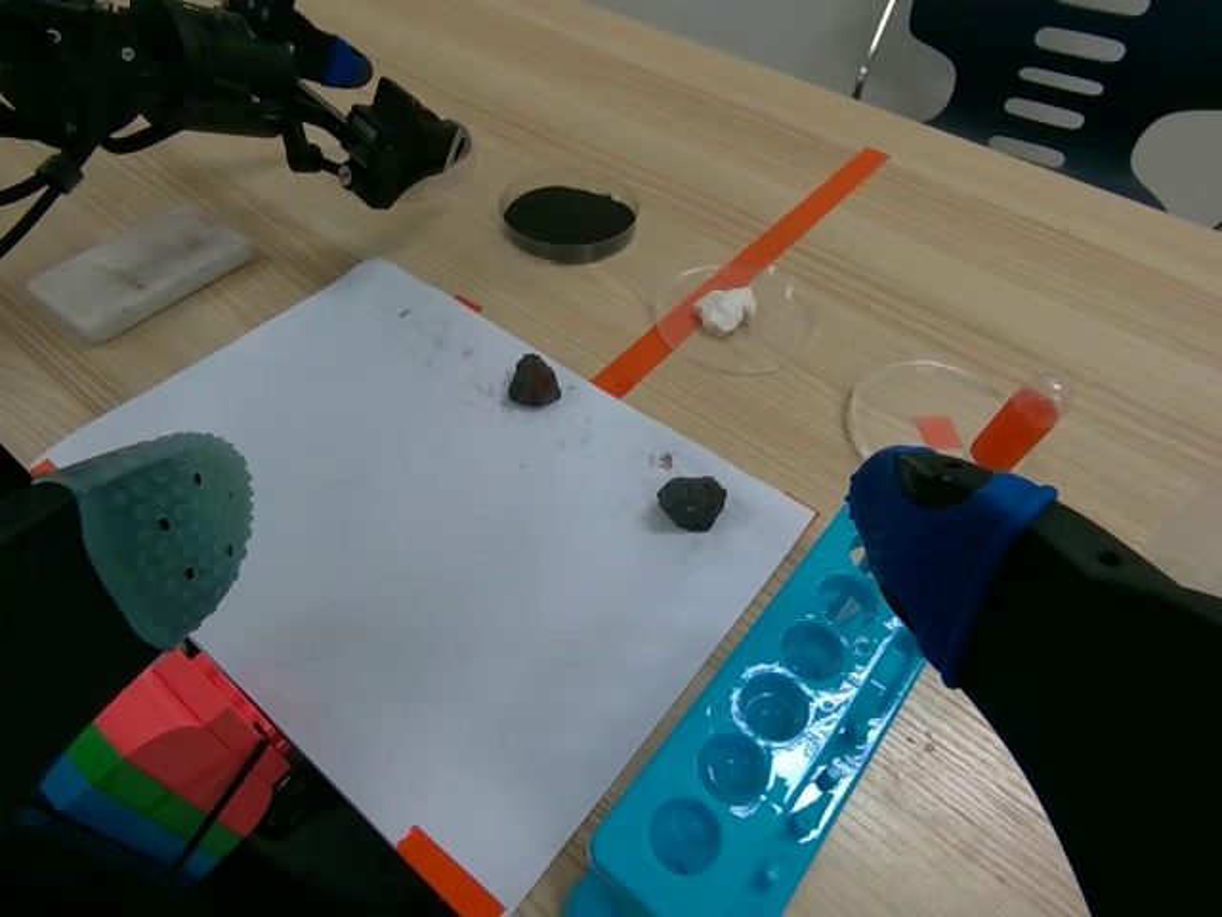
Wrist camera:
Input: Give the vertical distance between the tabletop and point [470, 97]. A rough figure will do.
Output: roughly 0 mm
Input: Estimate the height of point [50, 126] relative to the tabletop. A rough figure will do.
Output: roughly 113 mm
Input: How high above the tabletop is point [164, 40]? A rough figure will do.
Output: roughly 139 mm
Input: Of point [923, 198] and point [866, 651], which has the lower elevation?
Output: point [923, 198]
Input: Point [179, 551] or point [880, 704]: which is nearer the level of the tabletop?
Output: point [880, 704]
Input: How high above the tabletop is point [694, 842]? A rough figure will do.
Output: roughly 27 mm
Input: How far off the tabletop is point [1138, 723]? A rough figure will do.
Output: roughly 218 mm
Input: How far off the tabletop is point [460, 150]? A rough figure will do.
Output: roughly 53 mm
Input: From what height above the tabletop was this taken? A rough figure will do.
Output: roughly 284 mm
